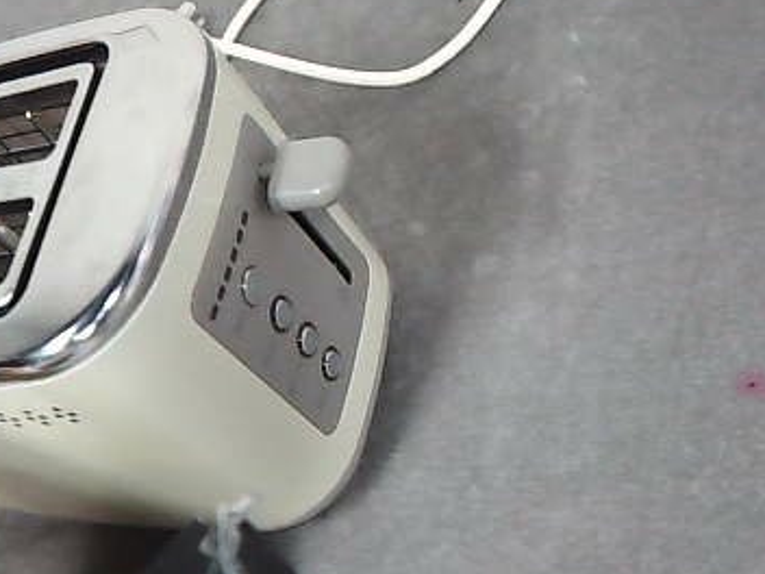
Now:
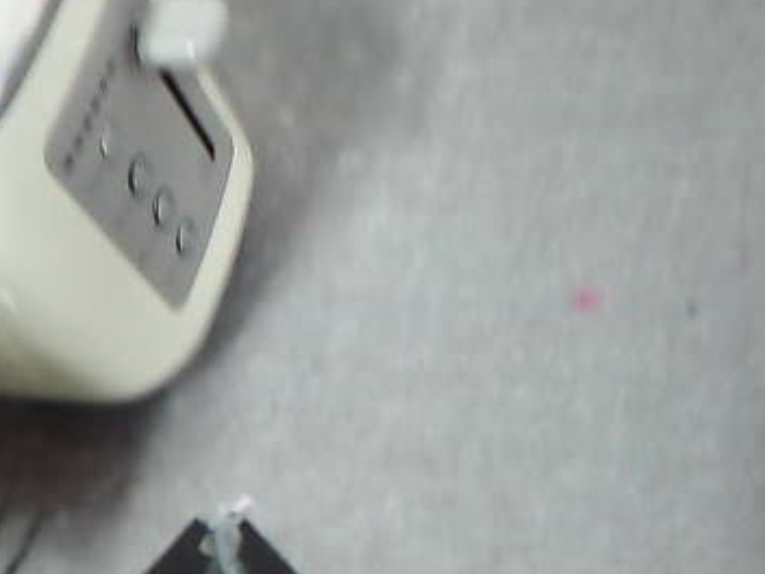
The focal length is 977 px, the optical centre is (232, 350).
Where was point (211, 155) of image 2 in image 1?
[348, 280]
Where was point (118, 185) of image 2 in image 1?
[262, 325]
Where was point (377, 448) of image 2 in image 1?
[549, 556]
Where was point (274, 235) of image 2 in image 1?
[419, 346]
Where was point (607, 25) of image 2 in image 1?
[737, 100]
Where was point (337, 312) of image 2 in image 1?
[491, 417]
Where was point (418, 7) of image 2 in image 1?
[537, 107]
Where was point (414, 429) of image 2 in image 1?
[586, 533]
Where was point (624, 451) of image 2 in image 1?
out of view
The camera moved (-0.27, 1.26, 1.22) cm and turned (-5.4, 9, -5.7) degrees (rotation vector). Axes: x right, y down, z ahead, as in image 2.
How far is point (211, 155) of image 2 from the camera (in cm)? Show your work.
Match in image 1: (348, 280)
Lens distortion: small
Corrected for the turn = (348, 280) rotated by (5.4, -9, 5.7) degrees = (206, 192)
Parallax in y = 192 - 155 = 37 px
Pixels from centre = 192 - 350 = -158 px
Depth = (focal length * move down - pixels from centre * move ahead) / parallax = (977 * 1.26 - (-158) * 1.22) / 37 = (1231.02 - (-192.76)) / 37 = 1423.78 / 37 = 38.5 cm
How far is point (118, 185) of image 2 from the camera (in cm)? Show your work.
Match in image 1: (262, 325)
Lens distortion: small
Corrected for the turn = (262, 325) rotated by (5.4, -9, 5.7) degrees = (115, 227)
Parallax in y = 227 - 185 = 42 px
Pixels from centre = 227 - 350 = -123 px
Depth = (focal length * move down - pixels from centre * move ahead) / parallax = (977 * 1.26 - (-123) * 1.22) / 42 = (1231.02 - (-150.06)) / 42 = 1381.08 / 42 = 32.9 cm
